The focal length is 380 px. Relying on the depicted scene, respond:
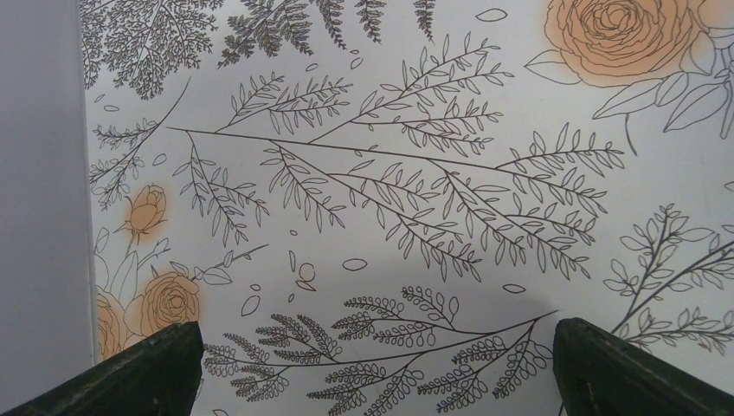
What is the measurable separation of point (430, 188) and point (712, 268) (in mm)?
73

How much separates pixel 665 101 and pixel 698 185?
0.024 m

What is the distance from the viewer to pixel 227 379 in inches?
4.88

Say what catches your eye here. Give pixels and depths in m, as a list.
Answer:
- flowery table (415, 113): 0.120 m

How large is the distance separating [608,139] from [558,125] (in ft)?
0.044

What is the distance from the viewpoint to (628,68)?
0.341 feet

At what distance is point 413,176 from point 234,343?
0.267 feet

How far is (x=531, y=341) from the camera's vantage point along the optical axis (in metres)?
0.100

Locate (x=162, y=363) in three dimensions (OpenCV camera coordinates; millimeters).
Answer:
(-44, 33, 79)

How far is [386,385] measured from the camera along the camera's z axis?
0.358 feet

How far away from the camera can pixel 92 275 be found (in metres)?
0.148

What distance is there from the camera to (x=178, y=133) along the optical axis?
0.147 meters

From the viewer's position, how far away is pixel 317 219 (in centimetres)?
12.4

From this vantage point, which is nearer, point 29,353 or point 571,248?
point 571,248

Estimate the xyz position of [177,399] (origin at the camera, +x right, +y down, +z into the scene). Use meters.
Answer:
(-0.044, 0.044, 0.085)

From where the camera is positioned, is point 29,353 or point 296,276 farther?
point 29,353

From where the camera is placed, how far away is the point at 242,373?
0.123 metres

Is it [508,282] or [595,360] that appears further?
[508,282]
